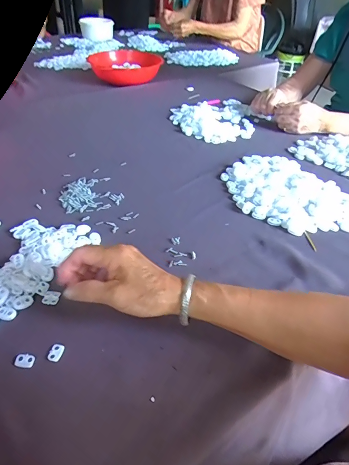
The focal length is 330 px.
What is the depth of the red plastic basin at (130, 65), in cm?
110.3
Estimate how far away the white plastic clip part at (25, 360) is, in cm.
34.7
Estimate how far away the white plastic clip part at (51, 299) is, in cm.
40.7
